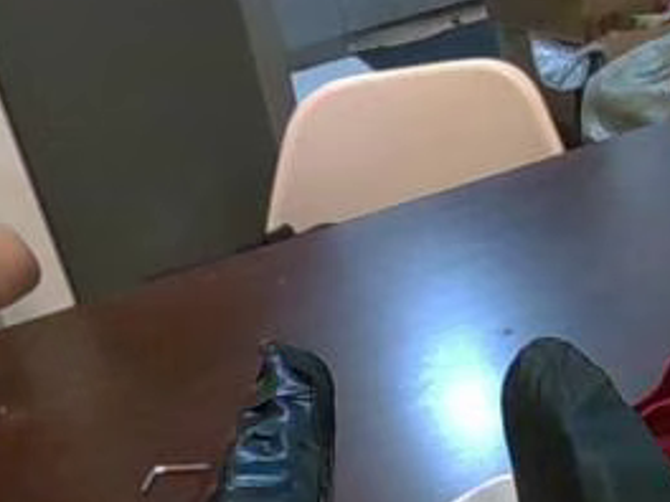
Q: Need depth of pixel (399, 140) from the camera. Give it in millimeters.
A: Its depth is about 857 millimeters.
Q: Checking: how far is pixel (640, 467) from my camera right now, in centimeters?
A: Somewhere near 7.6 centimeters.
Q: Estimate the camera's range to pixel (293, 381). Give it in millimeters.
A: 97 millimeters, roughly.
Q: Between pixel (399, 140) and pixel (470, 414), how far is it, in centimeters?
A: They're about 43.2 centimeters apart.
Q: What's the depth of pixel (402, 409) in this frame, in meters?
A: Estimated at 0.473 meters.
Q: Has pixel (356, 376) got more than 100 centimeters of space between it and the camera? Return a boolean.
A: false
